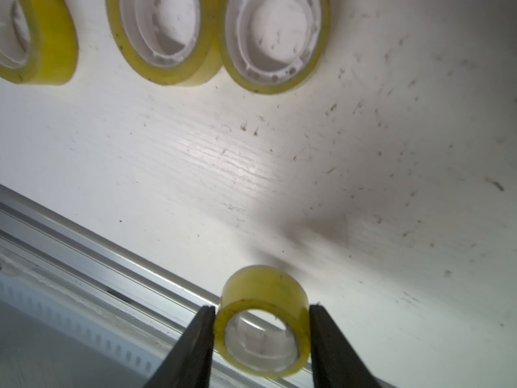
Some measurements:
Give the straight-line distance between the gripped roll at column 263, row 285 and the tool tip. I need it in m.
0.018 m
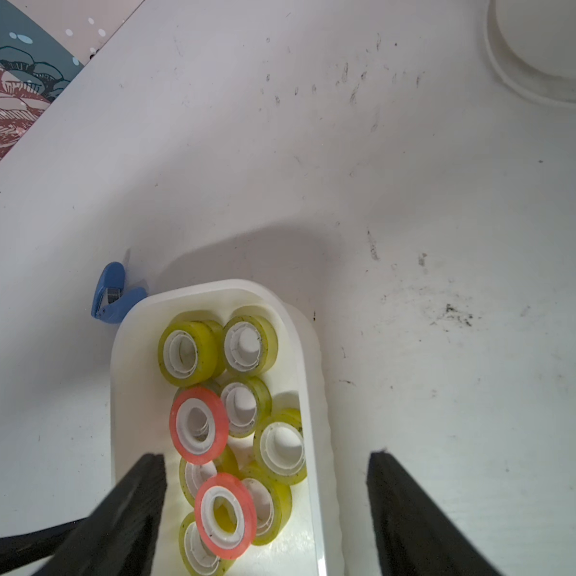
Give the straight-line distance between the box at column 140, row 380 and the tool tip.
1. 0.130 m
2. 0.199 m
2.
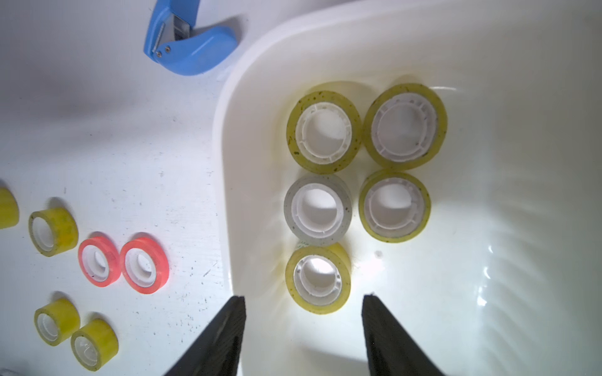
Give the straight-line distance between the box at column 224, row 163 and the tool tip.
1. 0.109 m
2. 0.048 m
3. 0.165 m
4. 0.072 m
4.
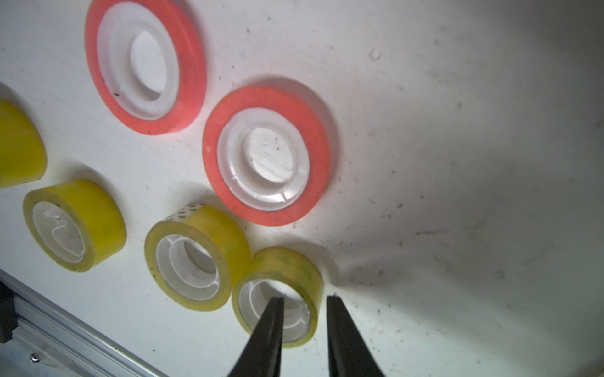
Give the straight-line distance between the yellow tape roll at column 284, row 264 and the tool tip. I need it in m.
0.020 m
